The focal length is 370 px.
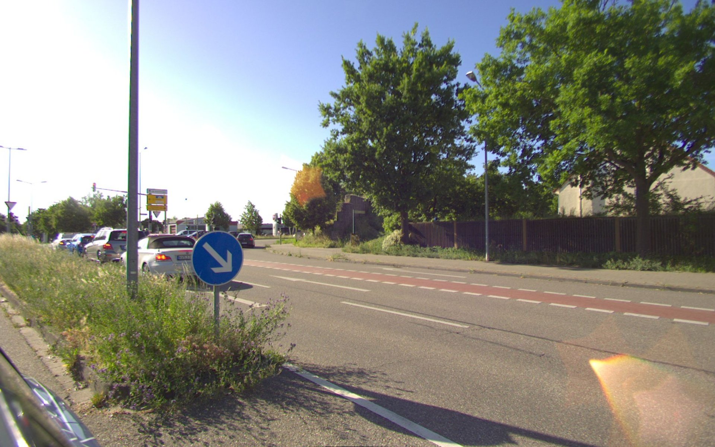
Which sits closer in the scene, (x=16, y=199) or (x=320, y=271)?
(x=320, y=271)

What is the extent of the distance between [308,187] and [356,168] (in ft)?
49.7

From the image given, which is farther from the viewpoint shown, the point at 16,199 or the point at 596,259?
the point at 16,199

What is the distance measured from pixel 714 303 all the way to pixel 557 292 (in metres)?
3.01

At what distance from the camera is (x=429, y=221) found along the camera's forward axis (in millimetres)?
24883

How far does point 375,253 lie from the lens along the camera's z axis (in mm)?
23103

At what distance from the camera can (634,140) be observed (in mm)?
12221

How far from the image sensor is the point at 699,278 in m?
11.3

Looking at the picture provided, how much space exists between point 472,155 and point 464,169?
315 centimetres

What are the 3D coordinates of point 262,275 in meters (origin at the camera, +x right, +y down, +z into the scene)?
(-3.24, 1.87, 13.44)

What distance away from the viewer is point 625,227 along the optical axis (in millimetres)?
16368

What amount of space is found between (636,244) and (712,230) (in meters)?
2.46

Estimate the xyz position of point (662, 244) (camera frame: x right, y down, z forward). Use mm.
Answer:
(12979, 890, 15519)

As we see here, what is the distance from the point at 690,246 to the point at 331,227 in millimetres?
28291

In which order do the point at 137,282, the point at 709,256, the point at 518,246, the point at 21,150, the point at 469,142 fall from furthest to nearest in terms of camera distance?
the point at 21,150 > the point at 469,142 > the point at 518,246 > the point at 709,256 > the point at 137,282

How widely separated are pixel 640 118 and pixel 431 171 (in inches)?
454

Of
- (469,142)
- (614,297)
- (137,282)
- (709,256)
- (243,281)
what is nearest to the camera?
(137,282)

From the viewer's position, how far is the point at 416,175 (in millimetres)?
21678

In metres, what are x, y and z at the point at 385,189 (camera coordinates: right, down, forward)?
(1.98, -1.89, 22.18)

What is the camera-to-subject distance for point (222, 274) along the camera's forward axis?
44.5 ft

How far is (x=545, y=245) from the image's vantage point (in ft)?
60.9

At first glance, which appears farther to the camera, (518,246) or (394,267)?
(518,246)

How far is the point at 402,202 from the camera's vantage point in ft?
69.9
